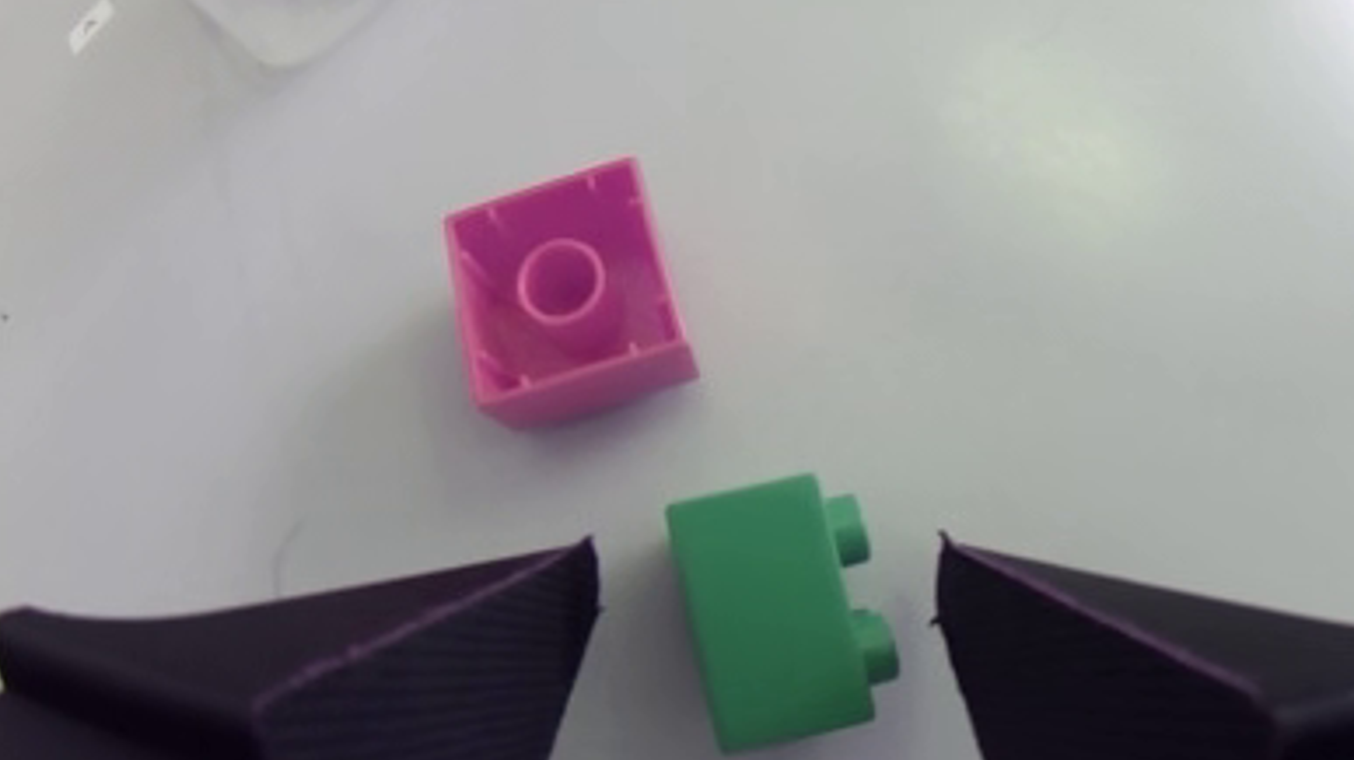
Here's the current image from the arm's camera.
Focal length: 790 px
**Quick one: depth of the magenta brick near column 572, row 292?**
Somewhere near 11.9 cm.

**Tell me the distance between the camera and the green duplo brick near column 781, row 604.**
Around 9.2 cm.

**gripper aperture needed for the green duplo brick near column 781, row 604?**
2.0 cm wide.

